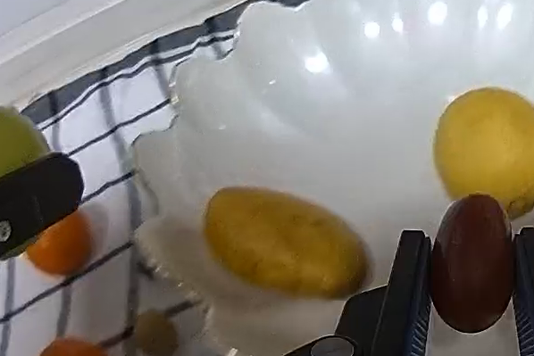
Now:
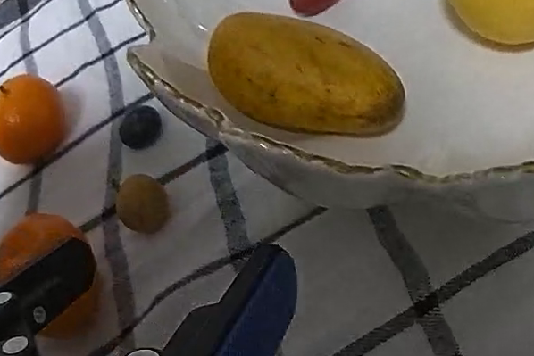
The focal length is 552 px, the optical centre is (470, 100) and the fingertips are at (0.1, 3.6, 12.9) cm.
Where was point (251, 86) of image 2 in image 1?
[237, 258]
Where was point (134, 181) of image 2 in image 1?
[147, 316]
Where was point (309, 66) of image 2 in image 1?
[284, 246]
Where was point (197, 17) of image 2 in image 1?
[199, 176]
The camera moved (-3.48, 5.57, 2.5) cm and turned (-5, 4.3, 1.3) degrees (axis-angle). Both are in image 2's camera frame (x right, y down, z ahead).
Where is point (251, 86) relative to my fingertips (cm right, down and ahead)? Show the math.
In image 1: (237, 258)
Lens distortion: too large to triangulate
Depth ≈ 18.1 cm
Right of the camera ≈ -7.6 cm
Down from the camera ≈ -0.5 cm
From the fingertips = (right, down, depth) − fingertips = (-7.6, -0.5, 18.1) − (0.1, 3.6, 12.9) = (-7.7, -4.1, 5.2) cm
If I closed now, would that point be between the fingertips? no
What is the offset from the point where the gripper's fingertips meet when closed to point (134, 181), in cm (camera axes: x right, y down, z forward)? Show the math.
In image 1: (147, 316)
Lens distortion: too large to triangulate
Depth ≈ 18.4 cm
Right of the camera ≈ -13.0 cm
Down from the camera ≈ 3.1 cm
From the fingertips = (right, down, depth) − fingertips = (-13.0, 3.1, 18.4) − (0.1, 3.6, 12.9) = (-13.1, -0.5, 5.5) cm
If I closed now, would that point be between the fingertips? no
